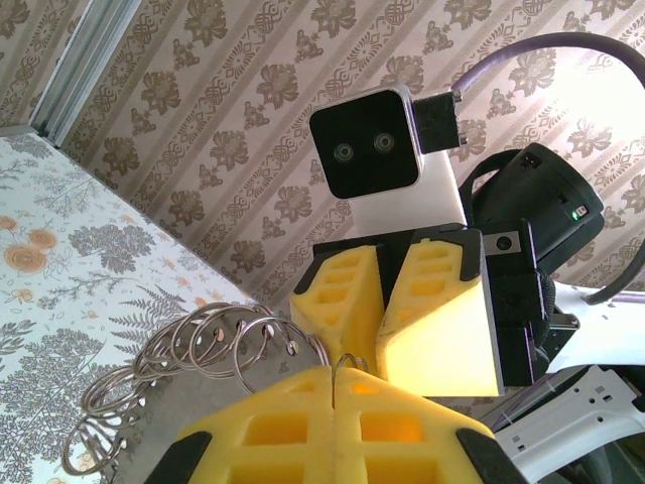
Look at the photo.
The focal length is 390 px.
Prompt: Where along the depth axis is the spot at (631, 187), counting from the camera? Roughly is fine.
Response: 64 centimetres

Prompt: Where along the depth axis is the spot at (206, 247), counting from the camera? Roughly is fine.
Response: 74 centimetres

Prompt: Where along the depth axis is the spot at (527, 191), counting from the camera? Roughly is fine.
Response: 22 centimetres

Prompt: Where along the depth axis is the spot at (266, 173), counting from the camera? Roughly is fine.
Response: 68 centimetres

